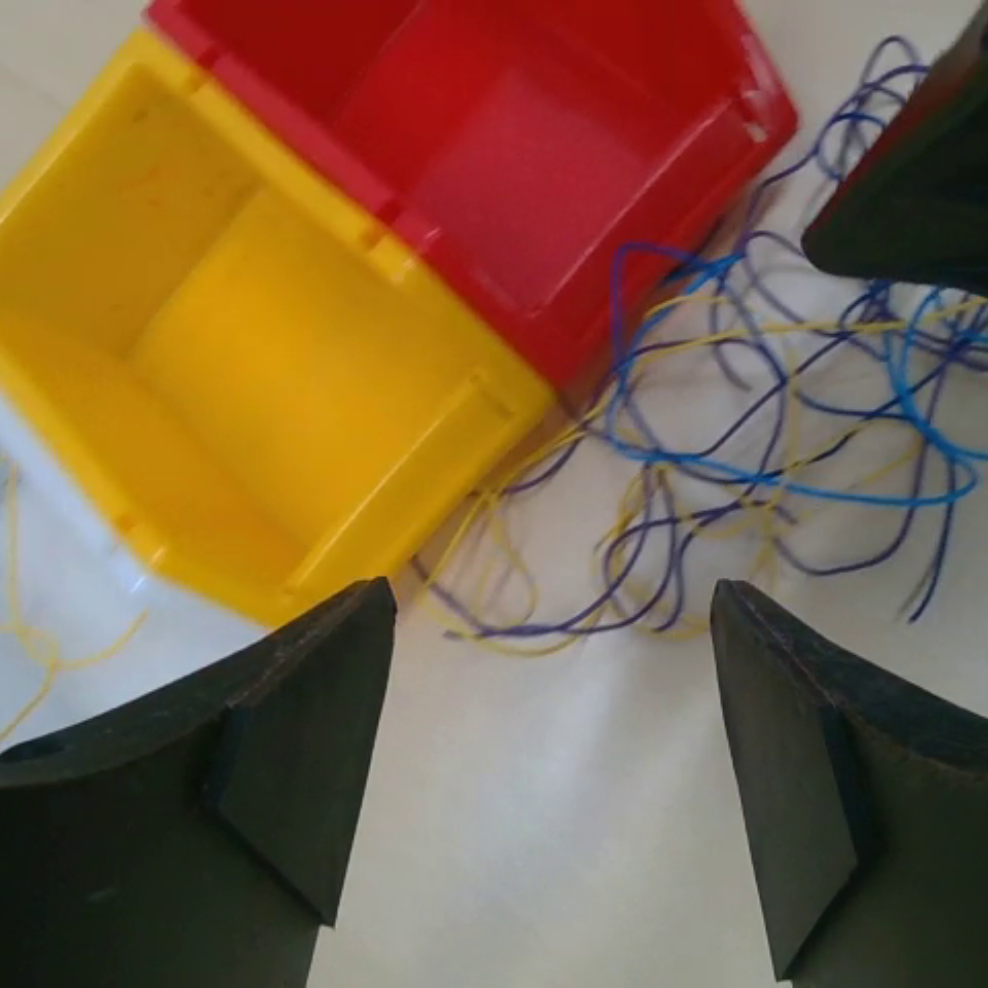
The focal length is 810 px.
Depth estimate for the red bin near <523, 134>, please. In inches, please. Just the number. 12.3
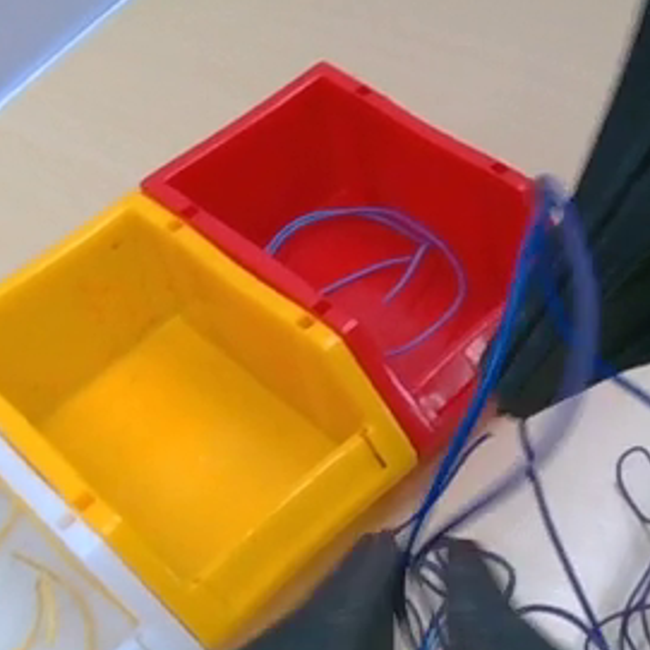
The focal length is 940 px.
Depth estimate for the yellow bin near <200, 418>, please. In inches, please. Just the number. 18.1
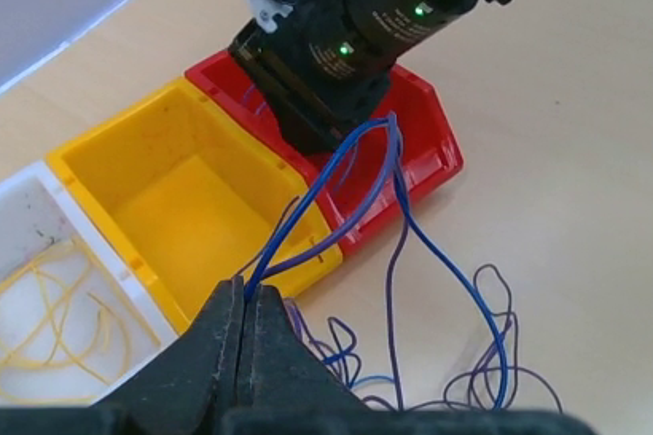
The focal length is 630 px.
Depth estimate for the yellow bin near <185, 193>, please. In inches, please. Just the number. 19.7
